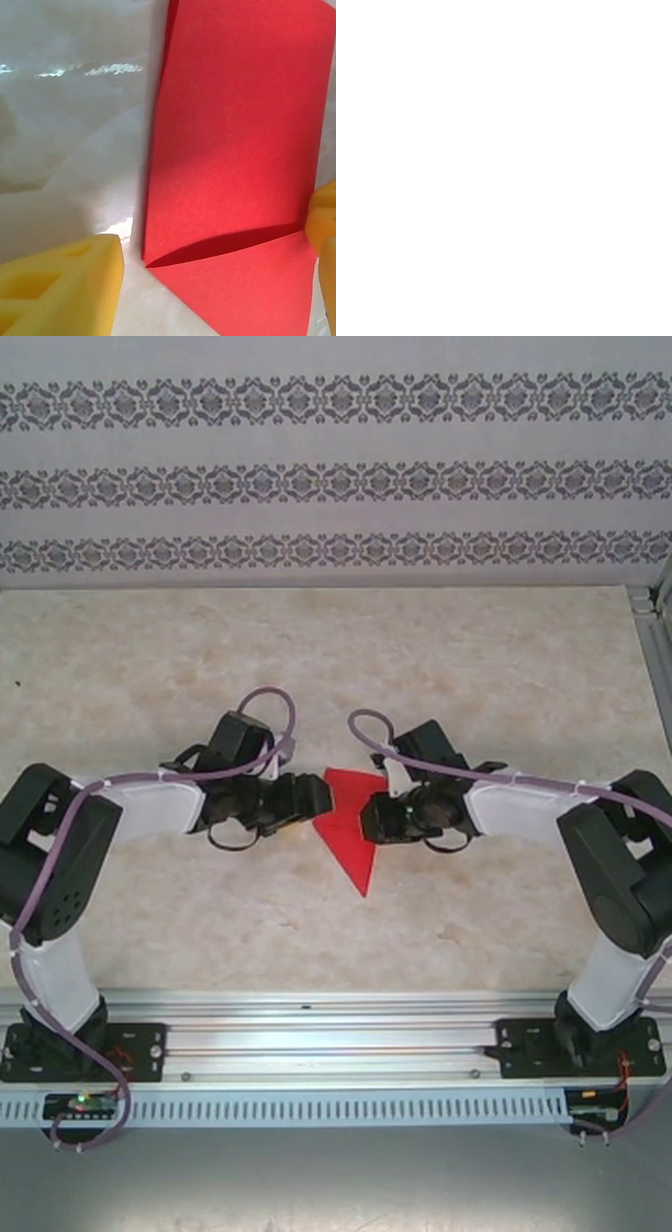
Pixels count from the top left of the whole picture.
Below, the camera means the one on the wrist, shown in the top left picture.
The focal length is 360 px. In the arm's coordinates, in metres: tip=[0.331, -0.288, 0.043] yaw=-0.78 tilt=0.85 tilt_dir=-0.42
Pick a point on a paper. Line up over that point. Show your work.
Paper: pixel (243, 111)
Where the gripper would land: (161, 220)
Offset right in the picture ≈ 0.038 m
Offset up in the picture ≈ 0.031 m
Picture right, in the arm's axes = (cos(yaw), sin(yaw)) = (cos(-0.78), sin(-0.78)) = (0.711, -0.703)
Picture up, in the arm's axes = (-sin(yaw), cos(yaw)) = (0.703, 0.711)
Move = offset right × picture right + offset up × picture up = 0.038 × (0.711, -0.703) + 0.031 × (0.703, 0.711) = (0.049, -0.005) m
Target = tip + move = (0.331, -0.288) + (0.049, -0.005) = (0.380, -0.293) m
Distance to move = √(0.049² + (-0.005)²) = 0.049 m
Lined up already (within 0.02 m)? 0.049 ≥ 0.02, so no
